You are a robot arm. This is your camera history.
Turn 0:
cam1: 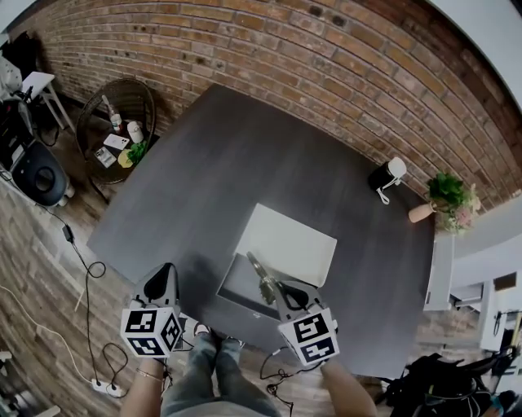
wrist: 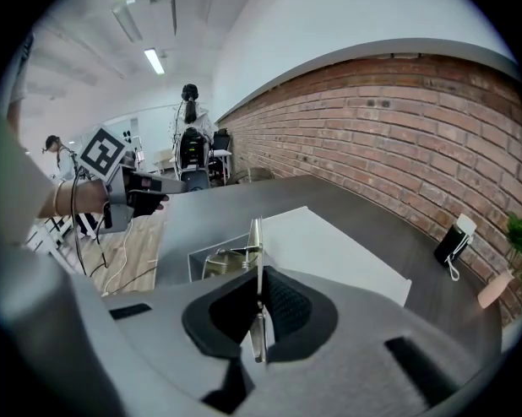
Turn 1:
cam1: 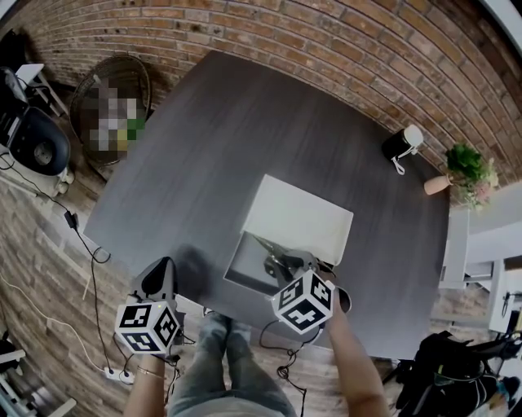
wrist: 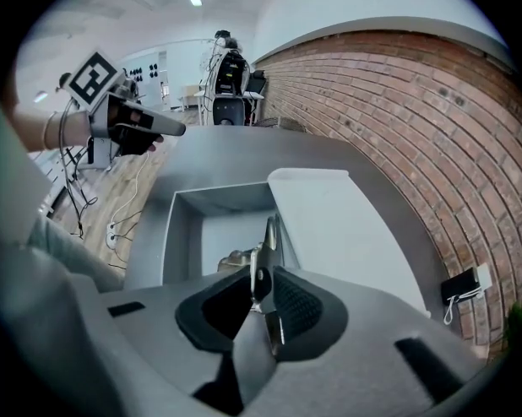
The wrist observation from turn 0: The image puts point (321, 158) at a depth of 27.7 inches.
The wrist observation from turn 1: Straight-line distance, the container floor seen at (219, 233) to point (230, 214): 1.3 inches.
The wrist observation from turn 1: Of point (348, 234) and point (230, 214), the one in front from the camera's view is point (348, 234).
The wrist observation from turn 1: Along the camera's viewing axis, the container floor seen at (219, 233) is 6.7 inches out.
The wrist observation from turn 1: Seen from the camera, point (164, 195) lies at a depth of 8.0 inches.
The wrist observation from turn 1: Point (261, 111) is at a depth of 86.0 inches.
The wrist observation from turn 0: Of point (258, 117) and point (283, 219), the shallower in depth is point (283, 219).
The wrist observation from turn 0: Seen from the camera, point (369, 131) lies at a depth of 16.0 inches.
